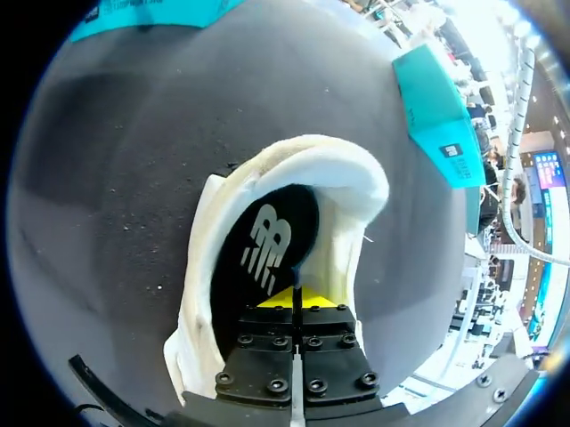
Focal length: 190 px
1. Where along the depth axis is pixel (416, 212), counting from the camera? In centimetres, please. Roughly is fine.
30 centimetres
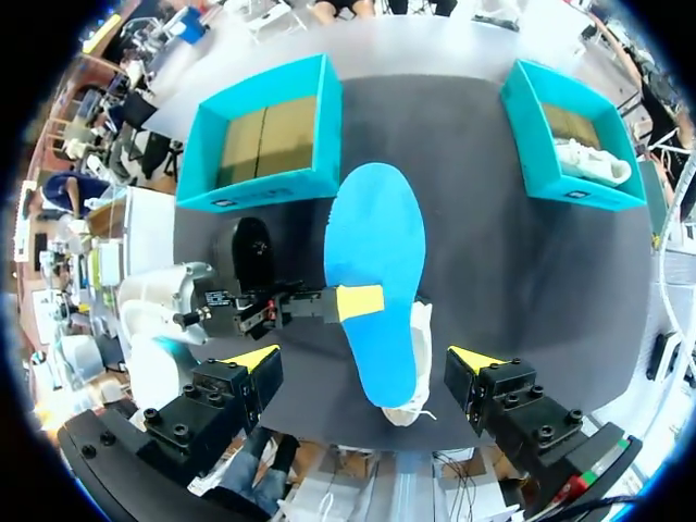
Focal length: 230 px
2. Where along the depth axis is the insole at (375, 240), counting from the camera? In centimetres, please. Roughly is fine.
19 centimetres
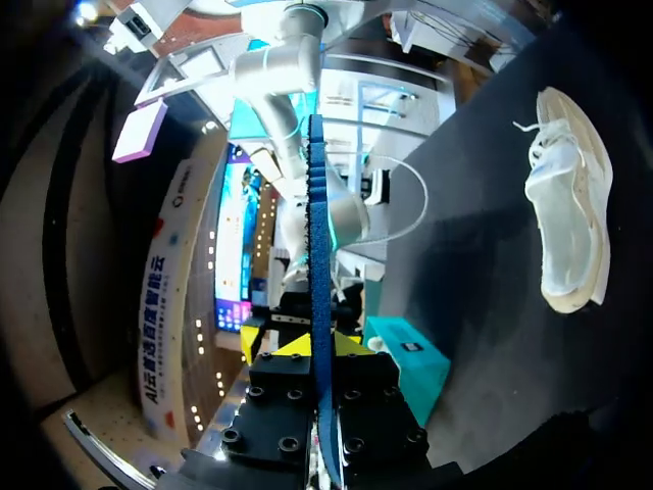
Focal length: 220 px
3. Where along the depth axis is pixel (445, 173), counting from the camera? In centimetres, please. Roughly is fine.
52 centimetres
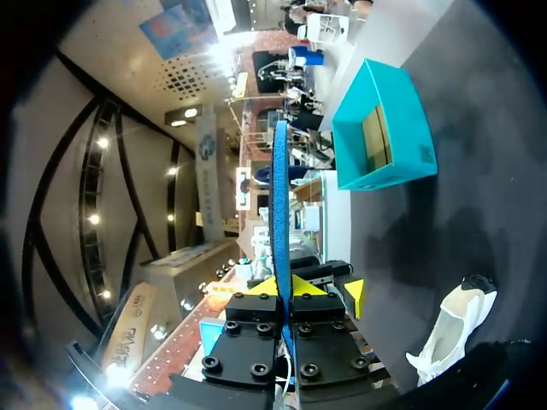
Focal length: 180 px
4. Where along the depth axis is the insole at (281, 205), counting from the camera? In centimetres, please. Roughly is fine.
8 centimetres
